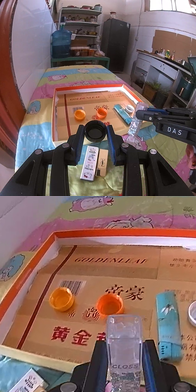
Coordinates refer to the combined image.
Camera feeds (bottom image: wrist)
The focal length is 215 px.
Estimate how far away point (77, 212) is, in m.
0.490
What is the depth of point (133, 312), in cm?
24.7
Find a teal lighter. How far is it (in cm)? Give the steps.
Location: (168, 327)
Edge pixels: (157, 327), (179, 326)
Size in pixels = sqrt((179 - 157)^2 + (327 - 326)^2) = 22 px
Actual size: about 2.3 cm
Depth = focal length * actual size / size in pixels = 215 * 2.3 / 22 = 22.5 cm
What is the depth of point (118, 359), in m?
0.114
